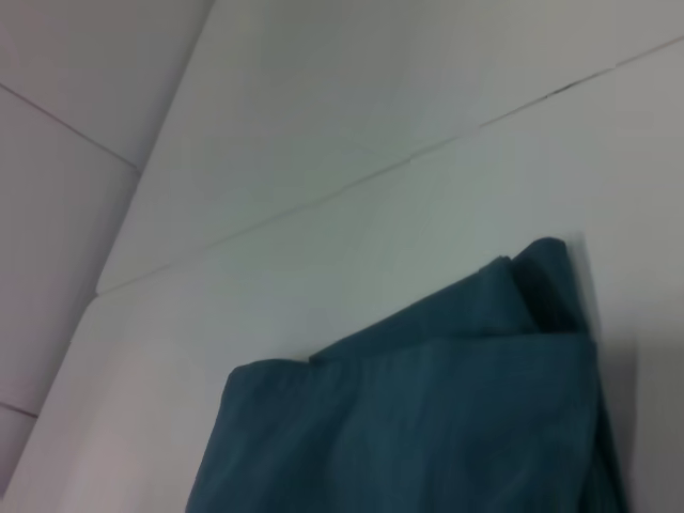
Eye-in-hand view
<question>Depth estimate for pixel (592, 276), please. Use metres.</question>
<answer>0.304 metres.</answer>
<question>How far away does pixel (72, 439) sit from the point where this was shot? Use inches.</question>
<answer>Depth: 27.6 inches.</answer>
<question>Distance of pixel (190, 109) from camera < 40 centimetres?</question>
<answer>No</answer>
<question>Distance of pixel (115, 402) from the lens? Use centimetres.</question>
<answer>Maybe 65.9 centimetres.</answer>
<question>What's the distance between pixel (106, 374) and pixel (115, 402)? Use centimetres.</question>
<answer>Somewhere around 6.5 centimetres.</answer>
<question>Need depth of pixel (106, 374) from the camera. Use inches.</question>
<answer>Depth: 28.1 inches.</answer>
